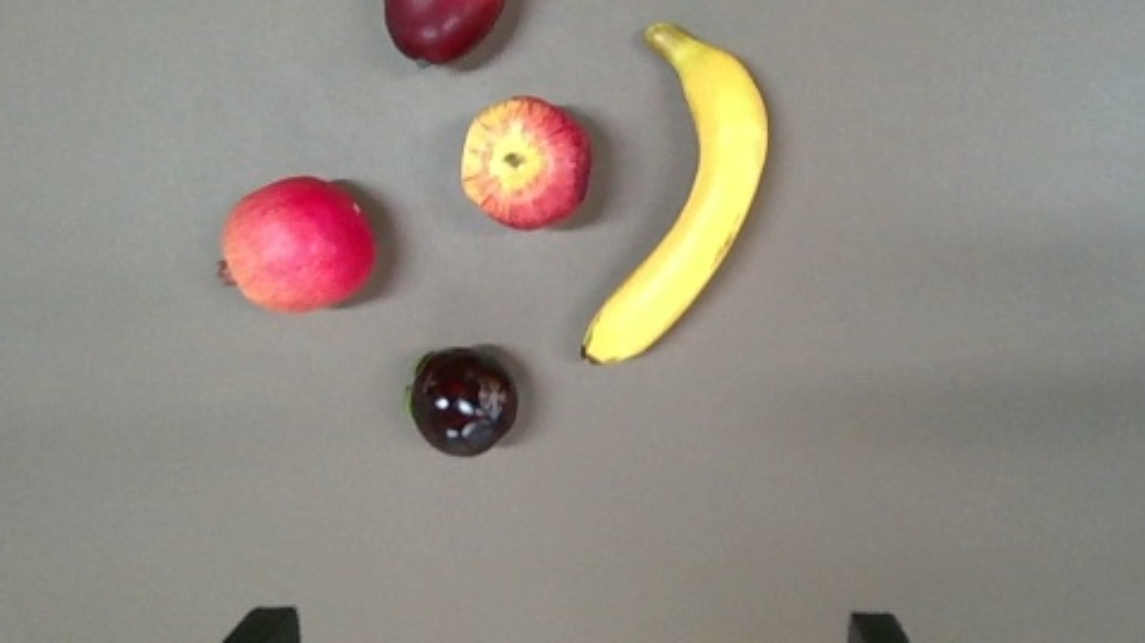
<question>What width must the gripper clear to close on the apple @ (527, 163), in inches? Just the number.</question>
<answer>2.6</answer>
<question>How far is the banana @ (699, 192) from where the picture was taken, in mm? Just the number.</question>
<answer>493</answer>
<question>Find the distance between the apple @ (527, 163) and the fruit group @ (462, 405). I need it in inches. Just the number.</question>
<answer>5.3</answer>
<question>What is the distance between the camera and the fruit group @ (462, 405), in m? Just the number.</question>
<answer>0.503</answer>
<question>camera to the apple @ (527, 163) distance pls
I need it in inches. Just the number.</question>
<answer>18.6</answer>
